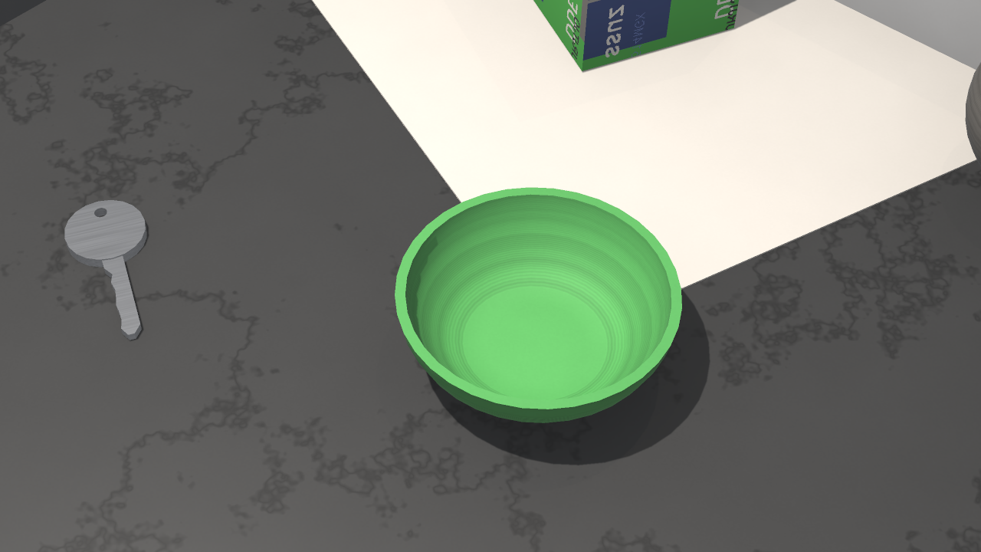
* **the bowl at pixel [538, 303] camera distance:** 47.9 cm
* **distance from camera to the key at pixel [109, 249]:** 49.1 cm
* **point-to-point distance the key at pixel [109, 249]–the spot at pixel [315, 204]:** 6.6 cm
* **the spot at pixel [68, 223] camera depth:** 49.8 cm
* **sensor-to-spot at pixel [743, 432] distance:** 45.6 cm
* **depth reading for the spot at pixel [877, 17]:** 57.1 cm
